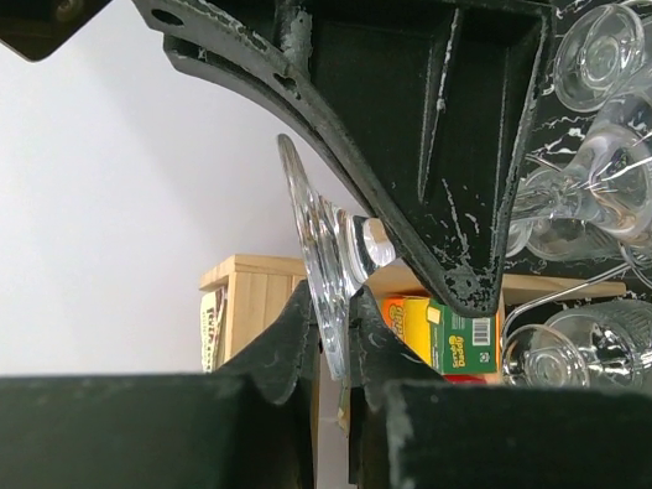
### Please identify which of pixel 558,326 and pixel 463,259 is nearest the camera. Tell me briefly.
Pixel 463,259 is closer.

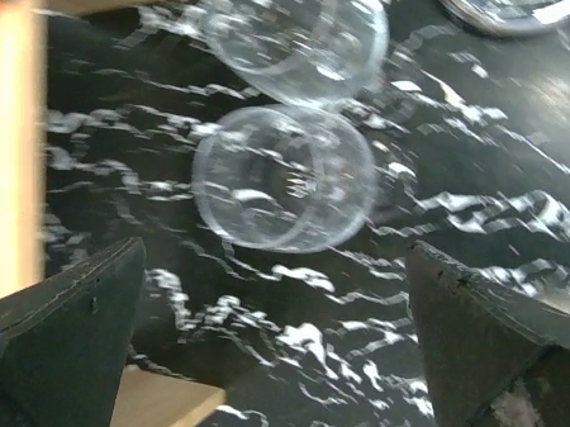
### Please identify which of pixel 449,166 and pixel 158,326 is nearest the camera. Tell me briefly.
Pixel 449,166 is closer.

